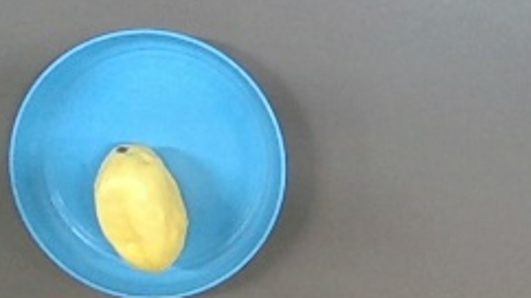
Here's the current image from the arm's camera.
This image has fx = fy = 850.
The span of the yellow potato from edge to edge is 5.6 cm.
The actual length of the yellow potato is close to 9.0 cm.
From the lens, the yellow potato is about 56.6 cm away.
The plate at (154, 88) lies at roughly 61.6 cm from the camera.
